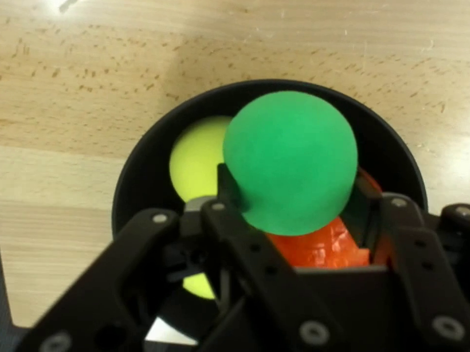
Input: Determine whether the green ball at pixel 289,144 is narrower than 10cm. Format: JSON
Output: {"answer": true}
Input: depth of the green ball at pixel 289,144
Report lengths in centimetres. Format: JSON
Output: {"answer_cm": 14.0}
